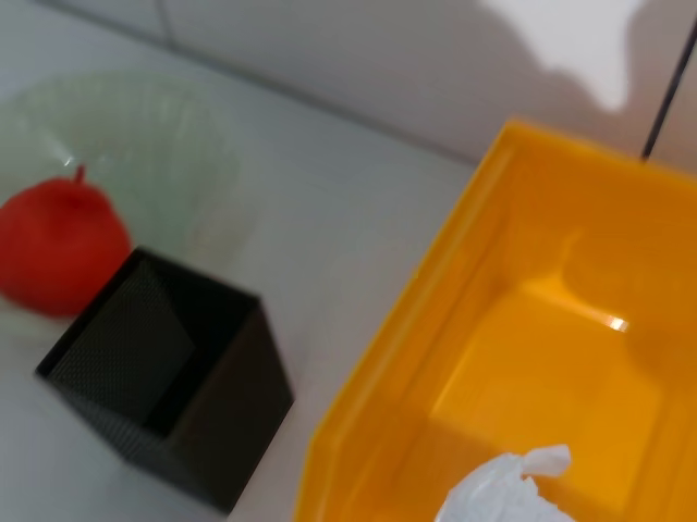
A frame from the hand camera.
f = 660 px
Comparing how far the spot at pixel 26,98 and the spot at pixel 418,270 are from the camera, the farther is the spot at pixel 26,98.
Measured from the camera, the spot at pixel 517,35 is 0.389 m away.
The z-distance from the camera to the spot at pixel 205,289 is 0.310 m.
